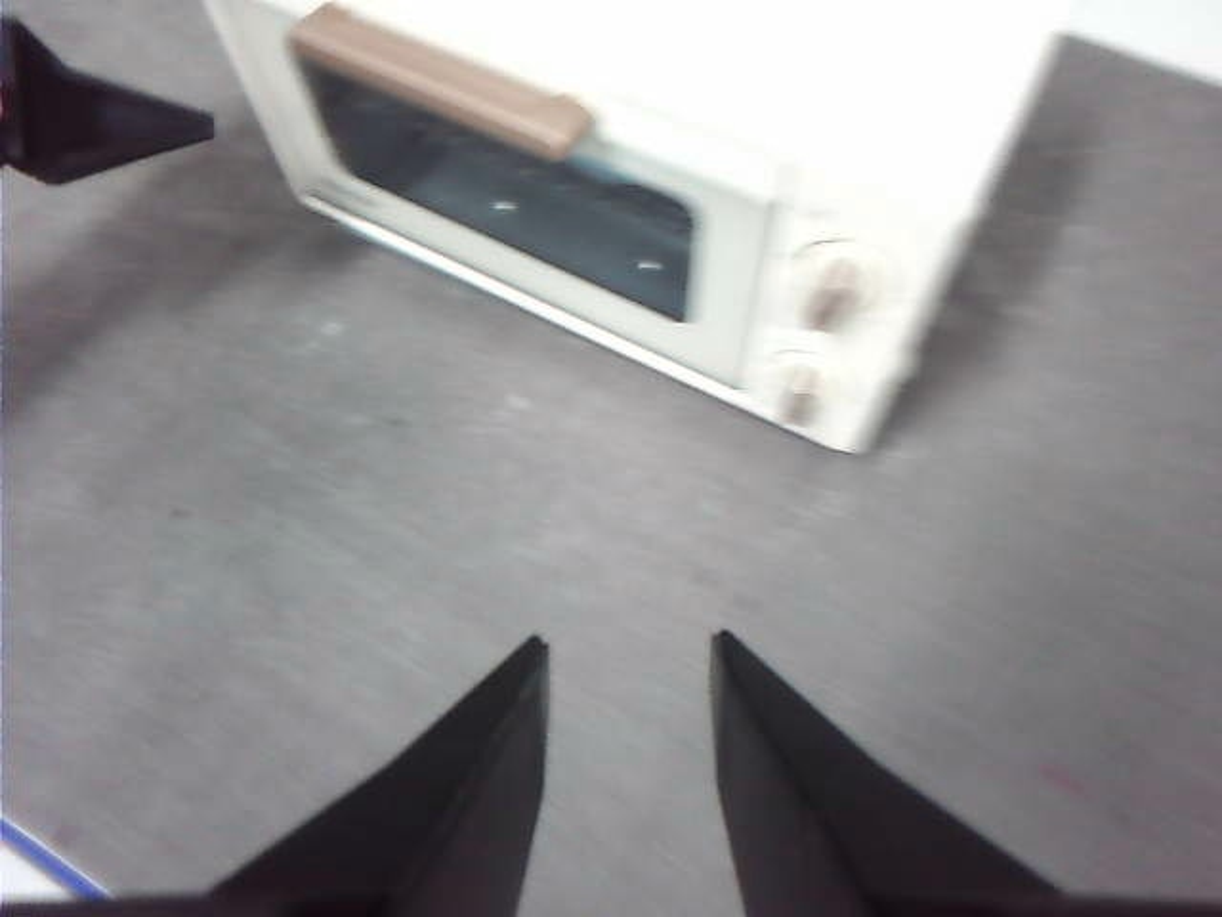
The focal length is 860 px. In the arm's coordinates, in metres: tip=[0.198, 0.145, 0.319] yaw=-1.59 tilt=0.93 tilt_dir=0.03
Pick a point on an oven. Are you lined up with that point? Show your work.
Oven: pixel (631, 211)
Where the gripper would land if lowered vertically: (661, 889)
Offset right in the picture ≈ -0.009 m
Offset up in the picture ≈ 0.266 m
Picture right, in the arm's axes = (cos(yaw), sin(yaw)) = (cos(-1.59), sin(-1.59)) = (-0.019, -1.000)
Picture up, in the arm's axes = (-sin(yaw), cos(yaw)) = (1.000, -0.019)
Move = offset right * picture right + offset up * picture up = -0.009 * (-0.019, -1.000) + 0.266 * (1.000, -0.019) = (0.266, 0.004) m
Goal = tip + move = (0.198, 0.145) + (0.266, 0.004) = (0.464, 0.149) m
Length of the move = sqrt(0.266^2 + 0.004^2) = 0.266 m
Lined up (within 0.02 m)? 0.266 >= 0.02, so no
